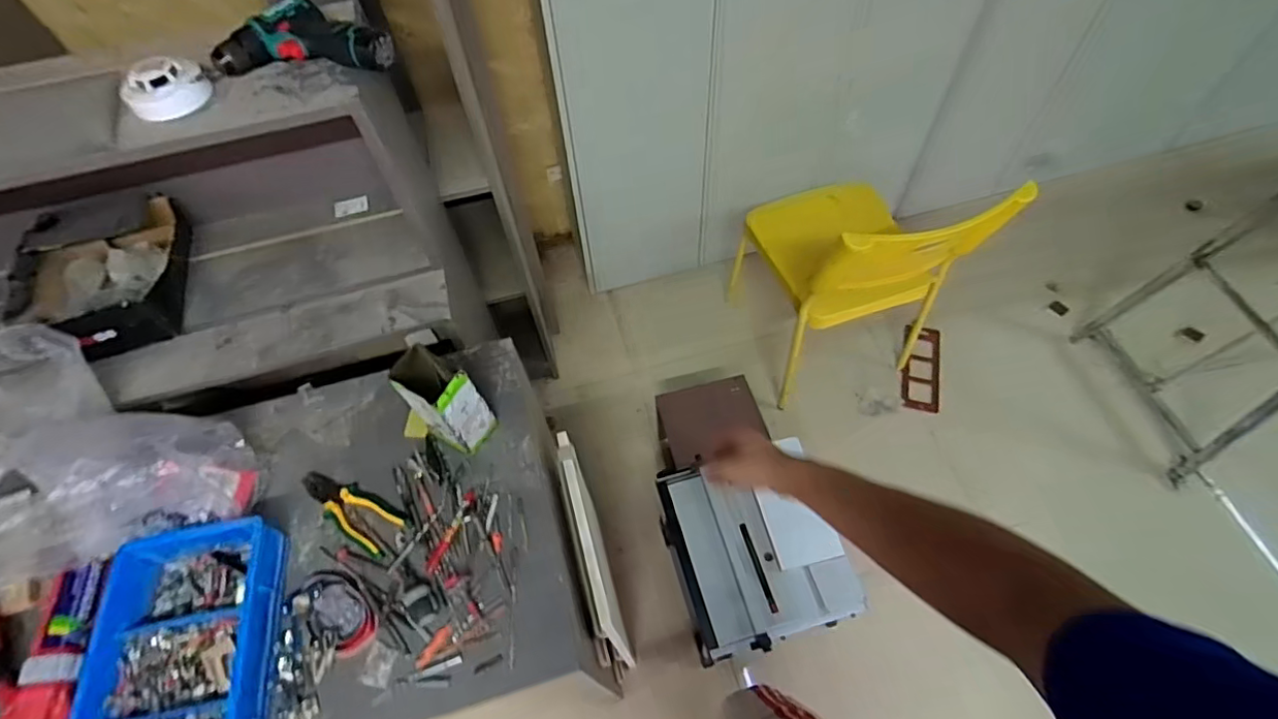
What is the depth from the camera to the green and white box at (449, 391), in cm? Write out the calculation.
Opposite edges: (401, 356), (485, 440)
Real span across the line of sight ≈ 18.7 cm
Apparent span = √((485 - 401)² + (440 - 356)²) = 119 px
Focal length ≈ 590 px
Distance = focal length × real span / apparent span = 590 × 18.7 / 119 = 92.7 cm
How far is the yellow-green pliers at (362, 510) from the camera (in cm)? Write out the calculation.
Opposite edges: (302, 480), (400, 541)
Real span across the line of sight ≈ 18.2 cm
Apparent span = √((400 - 302)² + (541 - 480)²) = 115 px
Distance = focal length × real span / apparent span = 590 × 18.2 / 115 = 93.4 cm
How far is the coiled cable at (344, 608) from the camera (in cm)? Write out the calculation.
Opposite edges: (315, 572), (363, 648)
Real span across the line of sight ≈ 12.9 cm
Apparent span = √((363 - 315)² + (648 - 572)²) = 90 px
Distance = focal length × real span / apparent span = 590 × 12.9 / 90 = 84.6 cm
